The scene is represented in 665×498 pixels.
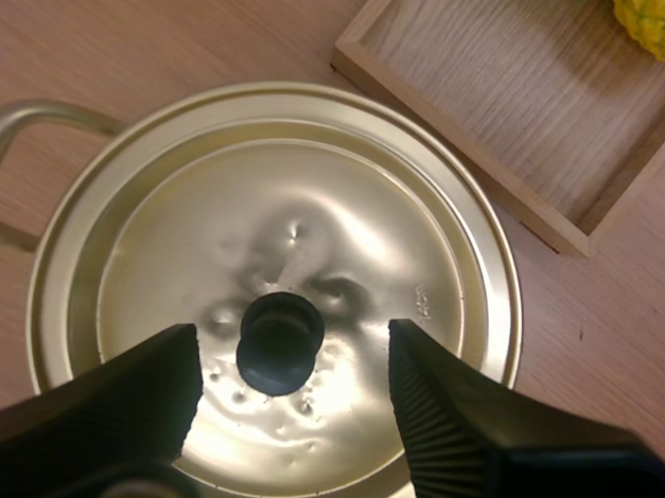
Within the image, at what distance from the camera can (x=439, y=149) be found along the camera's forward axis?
14.2 centimetres

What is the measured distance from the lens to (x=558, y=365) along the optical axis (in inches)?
8.94

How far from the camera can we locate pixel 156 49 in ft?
0.65

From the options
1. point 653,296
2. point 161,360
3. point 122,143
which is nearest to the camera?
point 161,360

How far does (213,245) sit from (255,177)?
0.088 ft

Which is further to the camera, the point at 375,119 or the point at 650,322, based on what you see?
the point at 650,322

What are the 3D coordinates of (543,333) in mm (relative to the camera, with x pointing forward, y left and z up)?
(226, -118, -47)

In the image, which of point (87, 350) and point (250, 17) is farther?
point (250, 17)

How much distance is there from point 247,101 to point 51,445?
0.343ft

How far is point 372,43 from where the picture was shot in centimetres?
19.7

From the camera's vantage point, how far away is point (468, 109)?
0.668 feet

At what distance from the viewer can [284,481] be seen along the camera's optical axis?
0.499 feet

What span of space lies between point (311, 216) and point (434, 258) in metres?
0.05

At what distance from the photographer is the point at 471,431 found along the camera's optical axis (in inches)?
2.42

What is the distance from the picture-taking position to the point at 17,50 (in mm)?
195

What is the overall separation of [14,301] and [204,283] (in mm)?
131

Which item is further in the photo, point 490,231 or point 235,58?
point 235,58

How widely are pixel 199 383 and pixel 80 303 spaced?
0.05m

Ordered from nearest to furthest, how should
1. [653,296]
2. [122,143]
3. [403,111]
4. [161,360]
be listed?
[161,360] < [122,143] < [403,111] < [653,296]

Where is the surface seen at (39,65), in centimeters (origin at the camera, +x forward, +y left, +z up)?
(19.6, 13.8, 8.7)

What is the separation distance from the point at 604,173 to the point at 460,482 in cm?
20.4

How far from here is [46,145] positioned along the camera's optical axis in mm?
200

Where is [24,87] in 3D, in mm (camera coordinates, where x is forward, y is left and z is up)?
(197, 145, 77)
